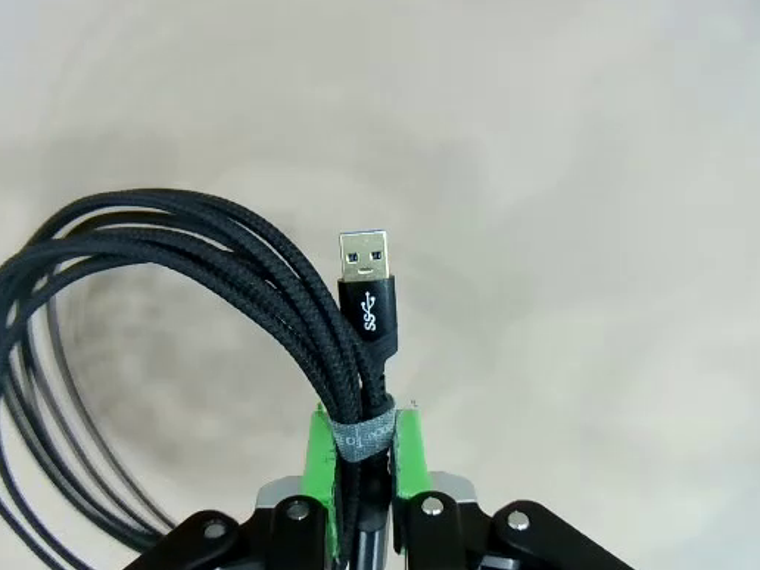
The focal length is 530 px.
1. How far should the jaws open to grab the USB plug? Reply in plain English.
The physical width of the USB plug comes out to 14 millimetres.
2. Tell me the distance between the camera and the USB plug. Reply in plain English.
Seen from the camera, the USB plug lies at a depth of 130 millimetres.
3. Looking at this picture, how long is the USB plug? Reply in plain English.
The longest side of the USB plug is approximately 31 millimetres.
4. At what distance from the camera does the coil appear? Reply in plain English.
The scene depth at the coil is 123 millimetres.
